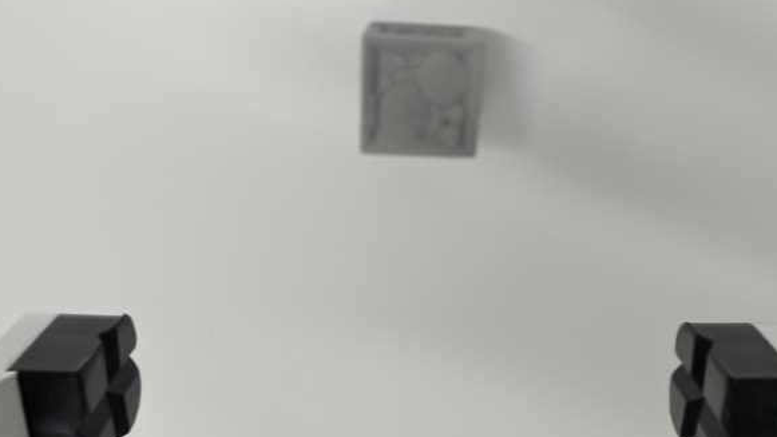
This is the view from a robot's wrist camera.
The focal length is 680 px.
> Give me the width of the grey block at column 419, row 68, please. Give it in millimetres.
about 52 mm
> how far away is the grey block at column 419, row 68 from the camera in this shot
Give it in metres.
about 0.300 m
